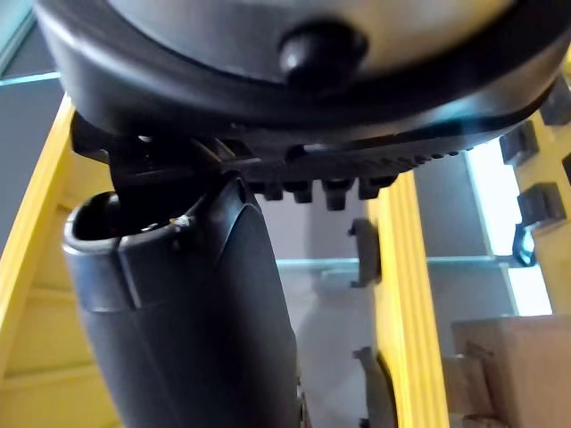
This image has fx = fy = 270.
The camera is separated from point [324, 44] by 44 millimetres.
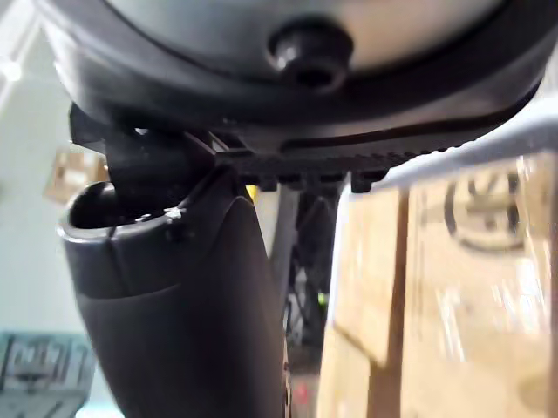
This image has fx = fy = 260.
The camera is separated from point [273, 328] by 76 millimetres.
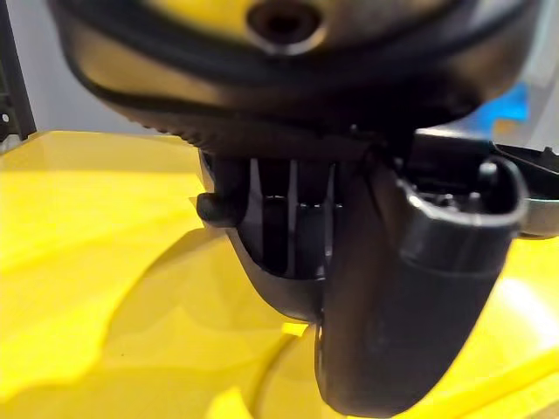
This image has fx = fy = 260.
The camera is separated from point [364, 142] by 54 millimetres.
